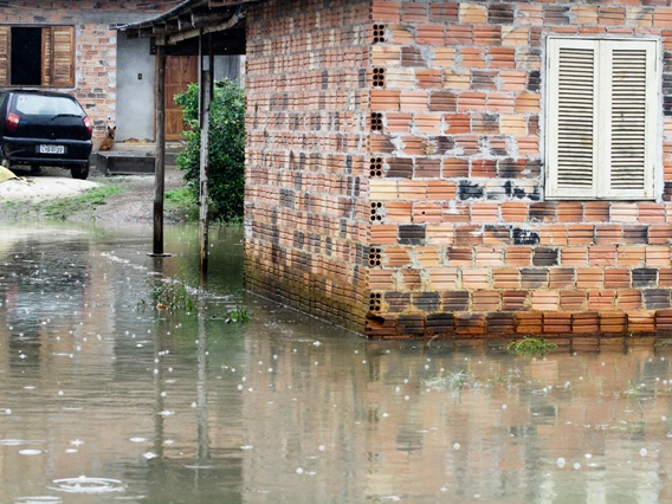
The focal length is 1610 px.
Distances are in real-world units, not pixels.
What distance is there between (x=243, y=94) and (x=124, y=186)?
440 centimetres

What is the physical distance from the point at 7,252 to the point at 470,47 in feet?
29.9

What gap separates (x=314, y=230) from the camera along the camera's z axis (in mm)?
14789

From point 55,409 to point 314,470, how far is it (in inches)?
91.1

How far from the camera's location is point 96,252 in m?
20.9

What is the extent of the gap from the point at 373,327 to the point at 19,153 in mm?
17326

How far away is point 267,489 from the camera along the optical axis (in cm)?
787

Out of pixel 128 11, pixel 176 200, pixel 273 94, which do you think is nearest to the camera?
pixel 273 94

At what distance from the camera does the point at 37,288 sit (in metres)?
16.8

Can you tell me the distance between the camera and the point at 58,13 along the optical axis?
3506 centimetres

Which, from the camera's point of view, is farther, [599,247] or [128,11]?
[128,11]

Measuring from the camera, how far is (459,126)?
13352 millimetres

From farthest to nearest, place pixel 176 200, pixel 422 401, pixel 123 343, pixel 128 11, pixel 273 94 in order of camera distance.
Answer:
1. pixel 128 11
2. pixel 176 200
3. pixel 273 94
4. pixel 123 343
5. pixel 422 401

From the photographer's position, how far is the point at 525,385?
11103 mm

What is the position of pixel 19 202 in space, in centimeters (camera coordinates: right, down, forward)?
(-540, -84, 2745)

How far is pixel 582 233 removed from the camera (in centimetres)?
1363

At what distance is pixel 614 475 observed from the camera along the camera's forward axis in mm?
8282

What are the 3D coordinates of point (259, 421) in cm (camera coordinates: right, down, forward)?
(-46, 102, 963)

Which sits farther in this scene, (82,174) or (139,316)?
(82,174)

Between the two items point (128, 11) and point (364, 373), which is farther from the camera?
point (128, 11)

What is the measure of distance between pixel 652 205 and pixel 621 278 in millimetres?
689

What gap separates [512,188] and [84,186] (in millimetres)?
16843

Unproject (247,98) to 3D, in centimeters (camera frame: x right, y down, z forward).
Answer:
(-93, -162, 1700)
